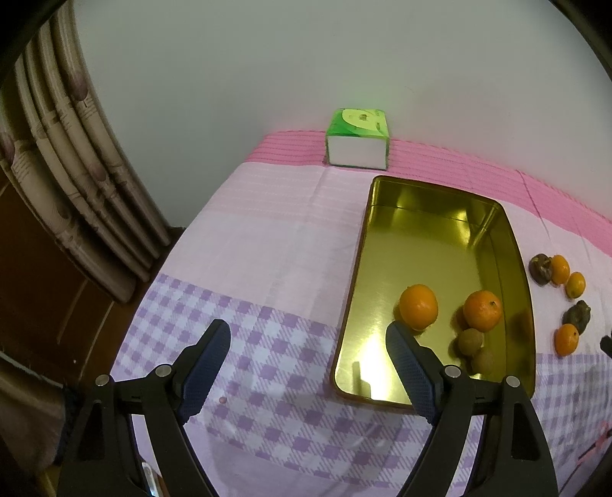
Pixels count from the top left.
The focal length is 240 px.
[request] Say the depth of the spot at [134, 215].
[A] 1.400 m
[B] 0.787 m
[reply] [B] 0.787 m
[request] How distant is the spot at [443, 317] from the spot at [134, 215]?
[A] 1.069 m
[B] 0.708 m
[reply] [A] 1.069 m
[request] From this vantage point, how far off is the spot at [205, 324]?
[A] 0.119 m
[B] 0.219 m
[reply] [B] 0.219 m
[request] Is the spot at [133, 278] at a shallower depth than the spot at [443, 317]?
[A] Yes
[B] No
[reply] [B] No
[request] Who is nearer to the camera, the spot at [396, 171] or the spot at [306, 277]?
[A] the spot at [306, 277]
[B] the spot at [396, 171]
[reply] [A] the spot at [306, 277]
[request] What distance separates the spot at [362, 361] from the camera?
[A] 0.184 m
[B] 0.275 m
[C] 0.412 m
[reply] [A] 0.184 m
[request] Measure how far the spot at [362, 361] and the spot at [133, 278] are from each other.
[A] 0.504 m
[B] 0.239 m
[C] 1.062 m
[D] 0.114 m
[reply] [C] 1.062 m
